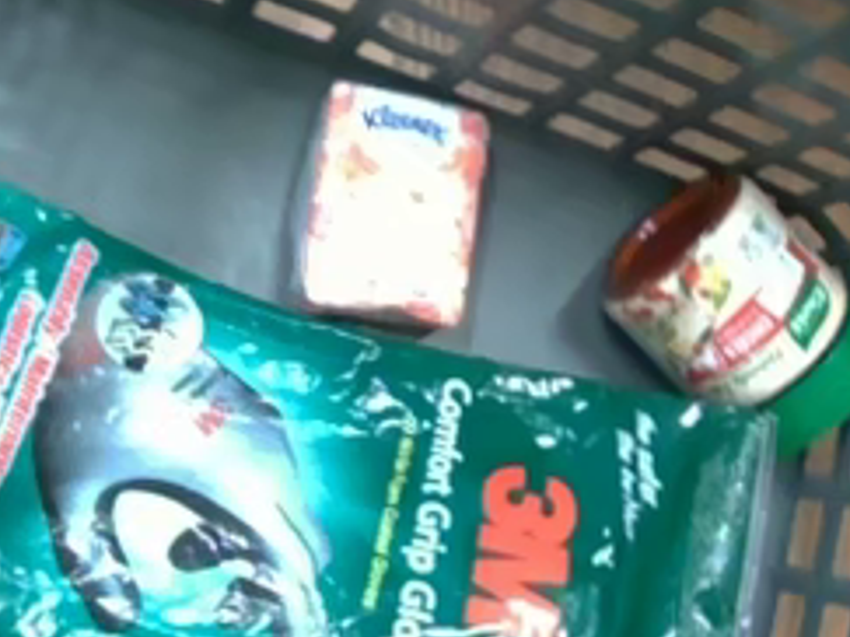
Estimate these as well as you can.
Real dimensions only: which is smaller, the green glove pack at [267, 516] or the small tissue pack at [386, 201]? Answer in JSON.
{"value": "small tissue pack"}
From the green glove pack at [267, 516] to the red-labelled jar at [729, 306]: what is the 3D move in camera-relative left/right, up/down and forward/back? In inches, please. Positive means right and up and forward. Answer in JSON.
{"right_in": 6, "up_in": 2, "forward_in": 1}
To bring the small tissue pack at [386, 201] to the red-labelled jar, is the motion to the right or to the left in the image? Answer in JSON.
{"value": "right"}
